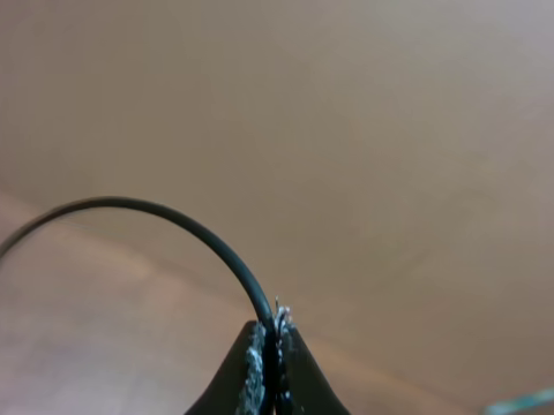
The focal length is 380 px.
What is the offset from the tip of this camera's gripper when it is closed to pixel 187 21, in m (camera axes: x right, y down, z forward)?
(-0.093, -0.230, 0.298)

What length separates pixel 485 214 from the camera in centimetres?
57.6

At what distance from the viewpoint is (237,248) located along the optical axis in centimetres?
60.8

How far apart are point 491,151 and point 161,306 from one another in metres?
0.531

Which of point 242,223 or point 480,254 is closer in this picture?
point 242,223

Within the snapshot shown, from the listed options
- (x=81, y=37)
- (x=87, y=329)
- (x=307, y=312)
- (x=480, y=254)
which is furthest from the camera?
(x=307, y=312)

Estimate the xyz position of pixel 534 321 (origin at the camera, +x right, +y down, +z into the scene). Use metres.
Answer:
(0.538, 0.237, 0.776)

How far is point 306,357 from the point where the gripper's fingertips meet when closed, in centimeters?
2.5

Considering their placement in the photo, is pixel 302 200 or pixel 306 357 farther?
pixel 302 200

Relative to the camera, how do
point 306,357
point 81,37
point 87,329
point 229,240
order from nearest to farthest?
point 306,357 → point 81,37 → point 87,329 → point 229,240

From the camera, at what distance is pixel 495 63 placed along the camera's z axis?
16.80 inches

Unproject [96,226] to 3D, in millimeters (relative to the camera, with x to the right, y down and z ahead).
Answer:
(-275, 29, 567)

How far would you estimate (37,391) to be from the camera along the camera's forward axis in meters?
0.416

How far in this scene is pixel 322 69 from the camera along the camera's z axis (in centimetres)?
42.7

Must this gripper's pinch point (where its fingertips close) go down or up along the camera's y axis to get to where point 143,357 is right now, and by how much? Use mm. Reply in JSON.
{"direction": "down", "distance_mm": 176}

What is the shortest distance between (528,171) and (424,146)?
0.163 metres

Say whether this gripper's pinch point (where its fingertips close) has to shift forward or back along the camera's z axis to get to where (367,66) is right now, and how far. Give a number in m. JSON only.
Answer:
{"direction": "forward", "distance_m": 0.331}

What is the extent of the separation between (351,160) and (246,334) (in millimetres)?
447

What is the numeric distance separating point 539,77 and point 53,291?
66.3 cm

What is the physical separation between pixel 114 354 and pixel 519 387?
1024 millimetres

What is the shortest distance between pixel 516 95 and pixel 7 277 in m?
0.669

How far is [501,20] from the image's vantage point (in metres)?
0.398

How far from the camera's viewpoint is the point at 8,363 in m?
0.414

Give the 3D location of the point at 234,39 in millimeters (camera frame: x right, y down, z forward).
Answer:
(-46, -182, 405)

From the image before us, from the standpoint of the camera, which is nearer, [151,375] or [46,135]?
[46,135]

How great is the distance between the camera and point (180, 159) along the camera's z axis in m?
0.498

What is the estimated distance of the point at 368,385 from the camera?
0.809 m
